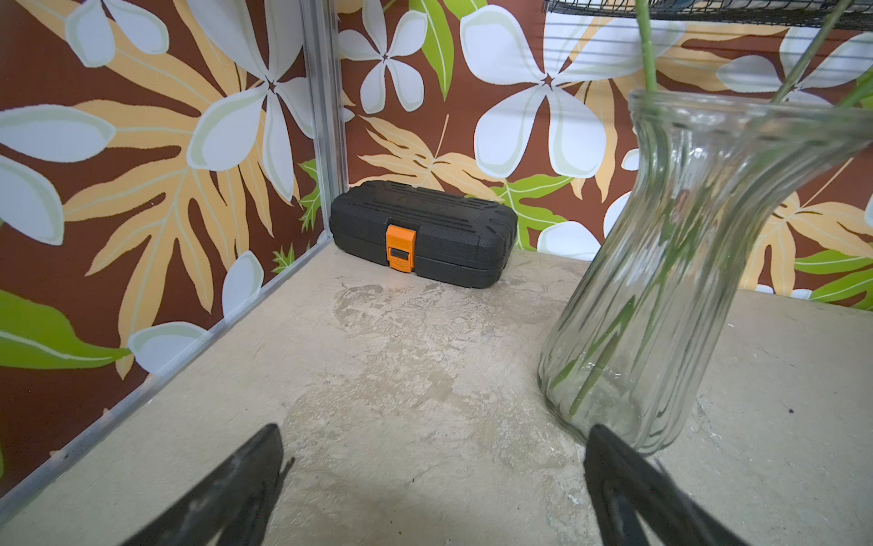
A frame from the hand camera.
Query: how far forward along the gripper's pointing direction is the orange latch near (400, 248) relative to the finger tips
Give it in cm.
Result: approximately 28.5 cm
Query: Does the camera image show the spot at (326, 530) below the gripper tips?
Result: yes
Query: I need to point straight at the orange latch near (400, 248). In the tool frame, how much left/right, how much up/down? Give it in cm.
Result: left 4.1 cm / down 6.0 cm
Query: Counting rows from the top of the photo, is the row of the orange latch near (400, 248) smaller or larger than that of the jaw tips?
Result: smaller
